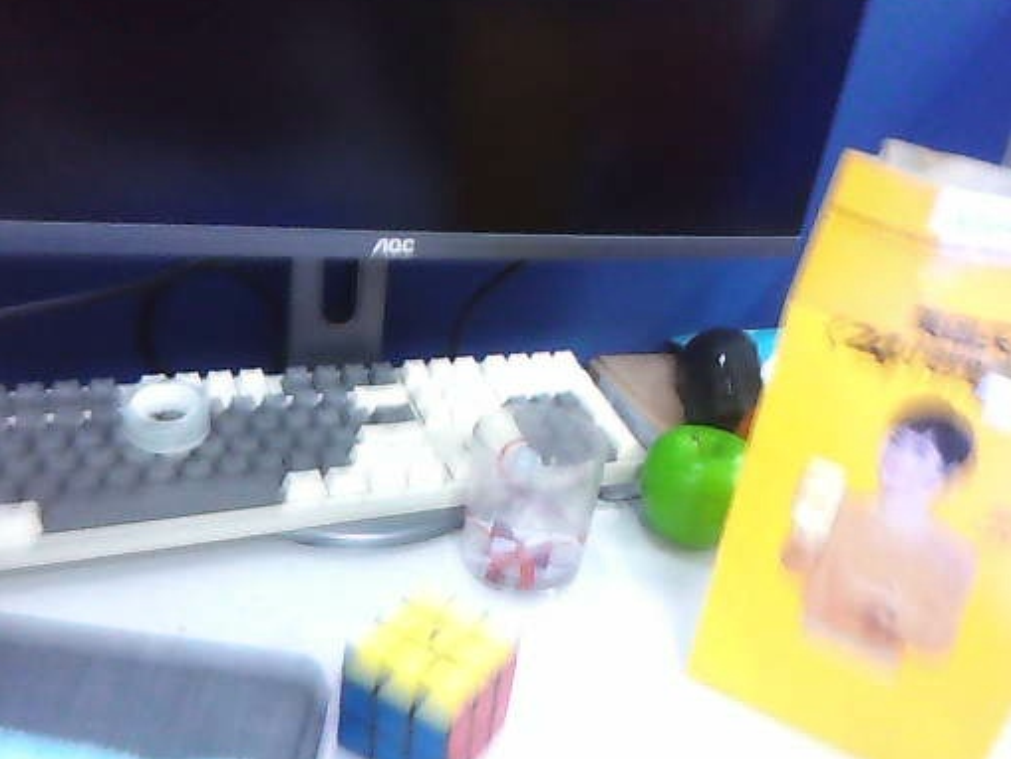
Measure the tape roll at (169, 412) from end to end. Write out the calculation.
Physical size ≈ 4.7 cm
Edge pixels: (165, 380), (165, 457)
Size in the image = 457 - 380 = 77 px
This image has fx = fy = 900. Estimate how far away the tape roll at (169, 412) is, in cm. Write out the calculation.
Depth = focal length × physical size / size in the image = 900 × 4.7 / 77 = 54.9 cm
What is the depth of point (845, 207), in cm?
38.0
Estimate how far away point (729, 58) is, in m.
0.563
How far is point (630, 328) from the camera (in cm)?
79.8
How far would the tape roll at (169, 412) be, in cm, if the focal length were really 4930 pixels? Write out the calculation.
Depth = focal length × physical size / size in the image = 4930 × 4.7 / 77 = 300.9 cm
